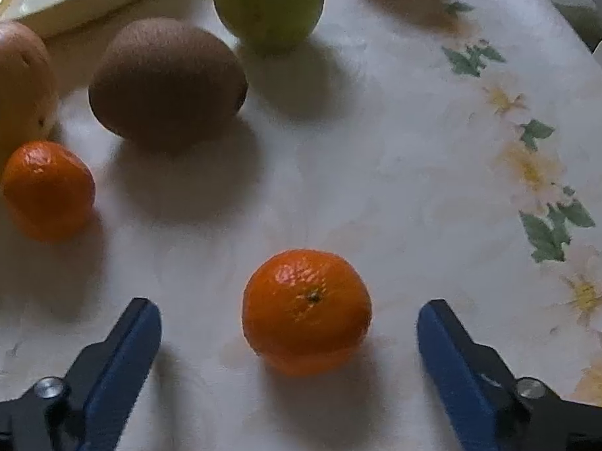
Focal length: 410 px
The mandarin is where the kiwi has to end up. Which way does it move, left or right?
right

In this photo, which way must the kiwi travel vertically to reach the mandarin: up or down?
down

In terms of width, is the mandarin smaller than 10 mm? Write 1 for yes and 0 for no.
0

